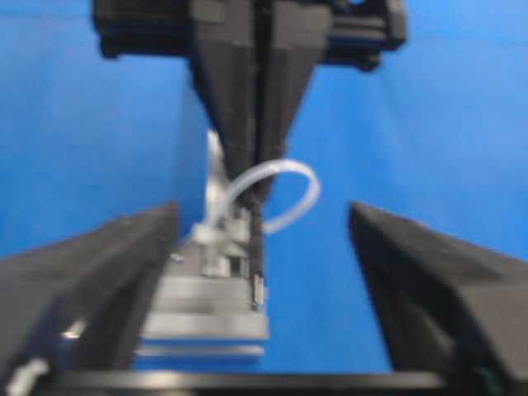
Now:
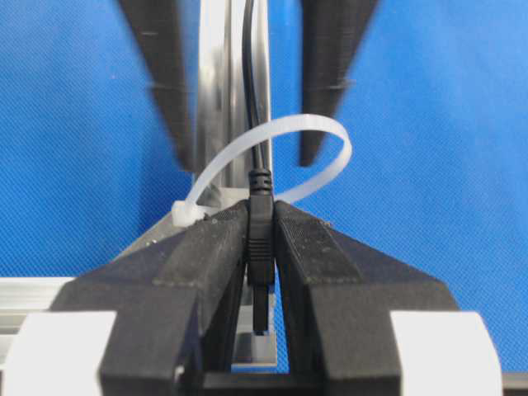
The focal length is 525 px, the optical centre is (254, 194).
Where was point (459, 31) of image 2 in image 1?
[400, 123]
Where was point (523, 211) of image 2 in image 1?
hidden
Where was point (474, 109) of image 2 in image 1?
[411, 178]
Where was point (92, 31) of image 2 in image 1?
[128, 116]
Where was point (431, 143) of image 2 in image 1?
[379, 201]
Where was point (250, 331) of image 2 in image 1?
[246, 315]
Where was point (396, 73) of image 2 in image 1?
[353, 152]
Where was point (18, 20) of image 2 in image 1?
[73, 106]
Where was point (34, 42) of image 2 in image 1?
[85, 122]
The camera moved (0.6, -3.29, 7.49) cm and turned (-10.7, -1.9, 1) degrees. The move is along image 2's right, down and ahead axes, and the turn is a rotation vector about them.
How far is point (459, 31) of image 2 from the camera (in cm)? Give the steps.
In image 1: (400, 123)
Lens distortion: small
Corrected for the turn = (400, 123) rotated by (10.7, 1.9, -1) degrees = (424, 15)
Shift in x = 424 - 459 = -35 px
Pixels from centre = 424 - 254 = 170 px
Depth = (focal length × move right - pixels from centre × move ahead) / shift = (525 × 0.6 - 170 × 7.49) / (-35) = (315 - 1273.3) / (-35) = -958.3 / (-35) = 27.4 cm
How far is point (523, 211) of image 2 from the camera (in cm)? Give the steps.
In image 1: hidden, so can't triangulate
Depth ≈ 22.1 cm
